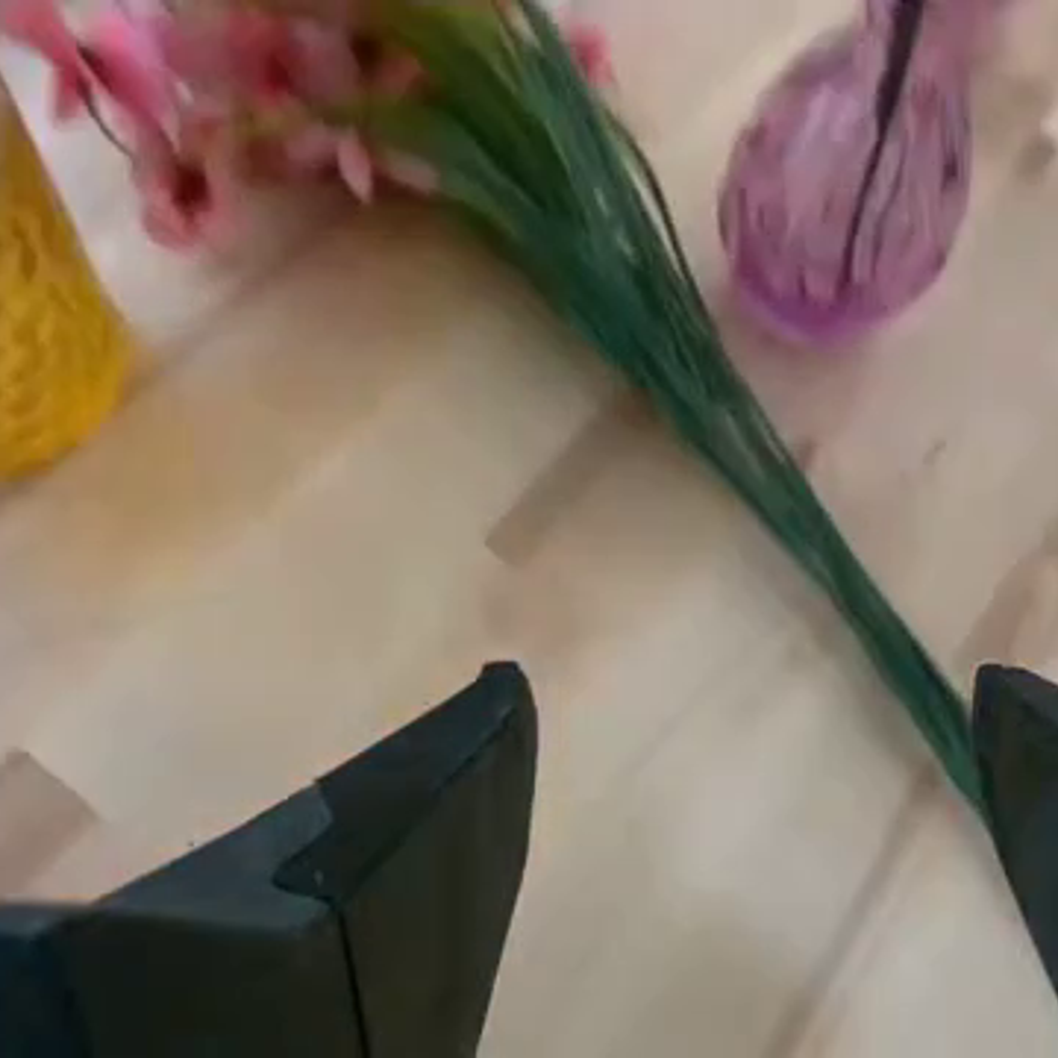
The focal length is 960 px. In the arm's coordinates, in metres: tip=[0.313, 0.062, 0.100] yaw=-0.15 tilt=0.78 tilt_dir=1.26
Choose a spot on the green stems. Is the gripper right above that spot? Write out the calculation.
Green stems: pixel (736, 442)
Where the gripper would land: (646, 825)
Gap right in the picture ≈ 0.019 m
Gap up in the picture ≈ 0.087 m
Picture right, in the arm's axes = (cos(yaw), sin(yaw)) = (cos(-0.15), sin(-0.15)) = (0.989, -0.149)
Picture up, in the arm's axes = (-sin(yaw), cos(yaw)) = (0.149, 0.989)
Move = gap right * picture right + gap up * picture up = 0.019 * (0.989, -0.149) + 0.087 * (0.149, 0.989) = (0.032, 0.083) m
New position = tip + move = (0.313, 0.062) + (0.032, 0.083) = (0.345, 0.145) m
Length of the move = sqrt(0.032^2 + 0.083^2) = 0.089 m
Lined up (within 0.02 m)? 0.089 >= 0.02, so no
